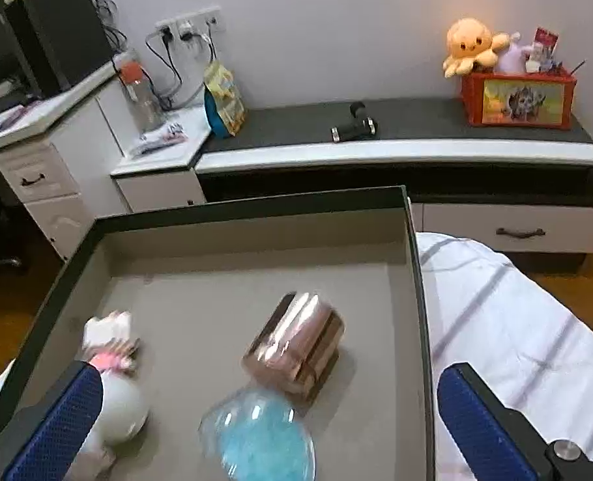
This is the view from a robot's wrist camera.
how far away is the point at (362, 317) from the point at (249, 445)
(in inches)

4.7

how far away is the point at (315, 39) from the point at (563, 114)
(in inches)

31.1

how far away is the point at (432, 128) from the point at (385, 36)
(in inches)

13.2

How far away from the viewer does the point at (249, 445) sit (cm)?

21.3

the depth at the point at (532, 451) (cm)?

6.5

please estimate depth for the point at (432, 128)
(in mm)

1054

